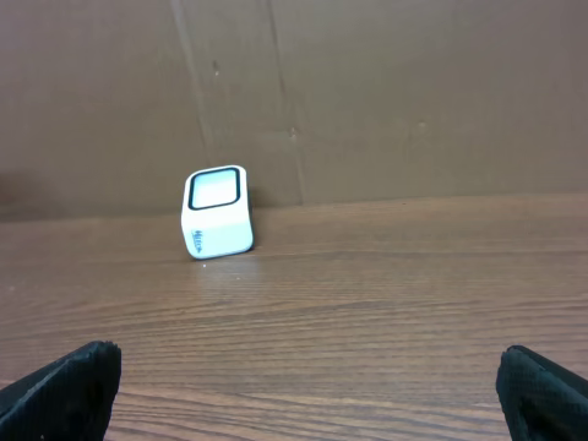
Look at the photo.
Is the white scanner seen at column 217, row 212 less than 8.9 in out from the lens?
No
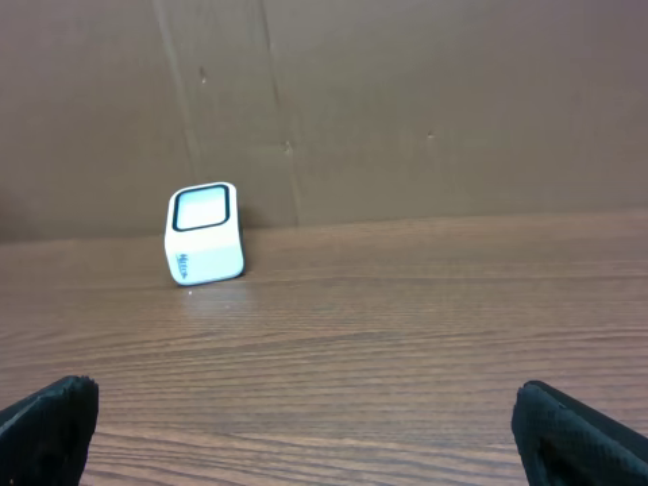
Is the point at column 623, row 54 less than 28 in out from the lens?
Yes
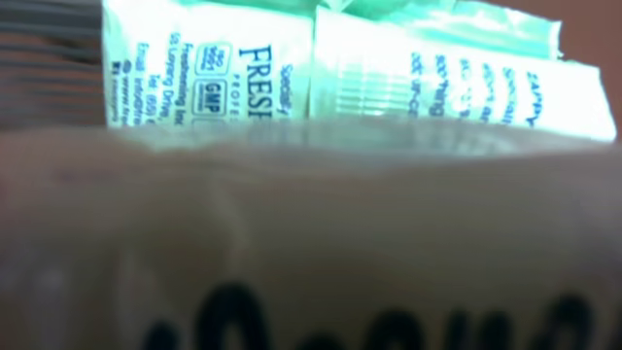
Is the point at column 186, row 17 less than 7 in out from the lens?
Yes
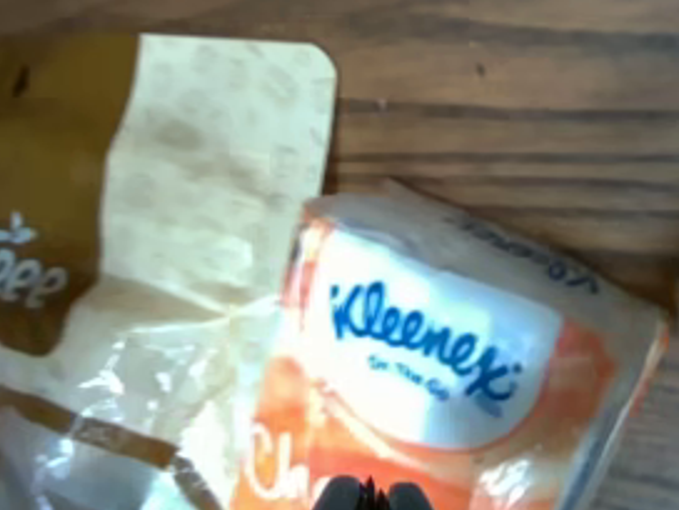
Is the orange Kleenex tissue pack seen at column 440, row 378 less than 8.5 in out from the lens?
Yes
